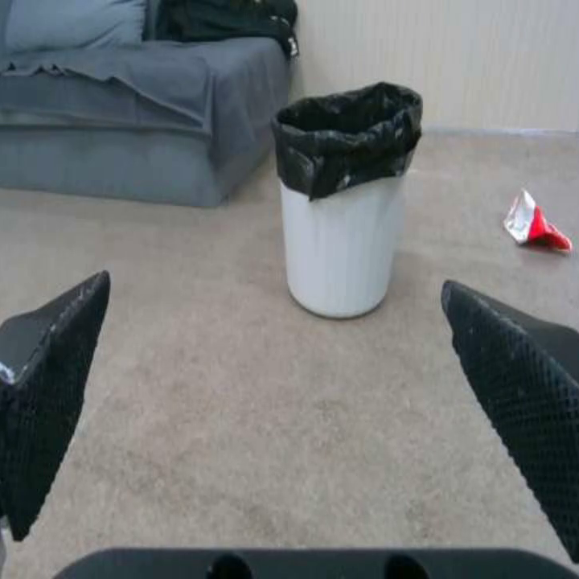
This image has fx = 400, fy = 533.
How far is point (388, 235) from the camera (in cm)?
66.0
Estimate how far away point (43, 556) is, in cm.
43.3
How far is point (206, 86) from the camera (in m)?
0.972
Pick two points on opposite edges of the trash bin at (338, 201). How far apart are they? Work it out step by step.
Real size ≈ 19.5 cm
Edge pixels: (283, 207), (402, 196)
Apparent size = √((402 − 283)² + (207 − 196)²) = 120 px
